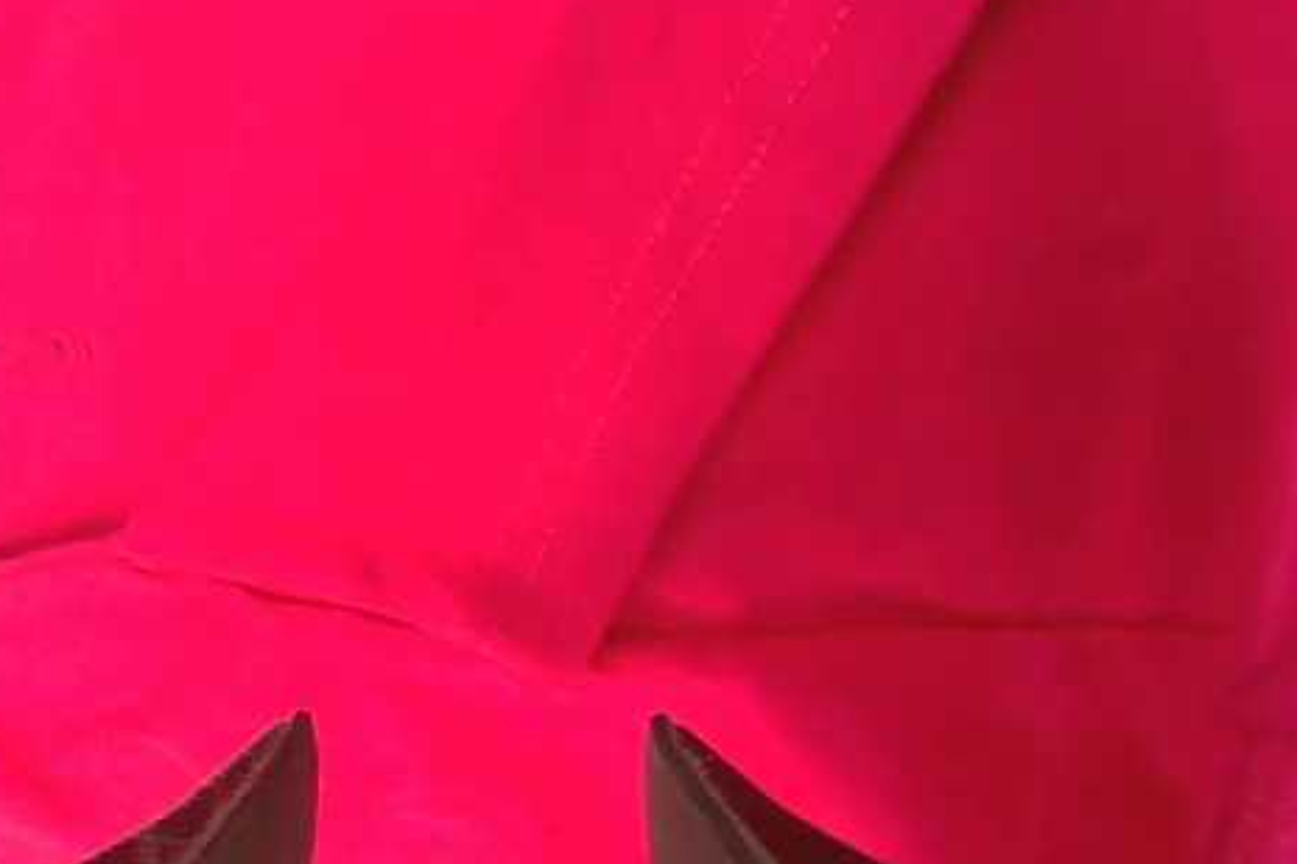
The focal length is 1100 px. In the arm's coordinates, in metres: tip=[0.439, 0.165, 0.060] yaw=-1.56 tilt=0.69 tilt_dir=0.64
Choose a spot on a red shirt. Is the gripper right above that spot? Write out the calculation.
Red shirt: at (303, 258)
Where the gripper would land: (581, 655)
Error right in the picture ≈ -0.050 m
Error up in the picture ≈ 0.064 m
Picture right, in the arm's axes = (cos(yaw), sin(yaw)) = (cos(-1.56), sin(-1.56)) = (0.011, -1.000)
Picture up, in the arm's axes = (-sin(yaw), cos(yaw)) = (1.000, 0.011)
Move = error right * picture right + error up * picture up = -0.050 * (0.011, -1.000) + 0.064 * (1.000, 0.011) = (0.063, 0.051) m
Goal = tip + move = (0.439, 0.165) + (0.063, 0.051) = (0.502, 0.216) m
Distance to move = sqrt(0.063^2 + 0.051^2) = 0.081 m
Lined up (within 0.02 m)? 0.081 >= 0.02, so no
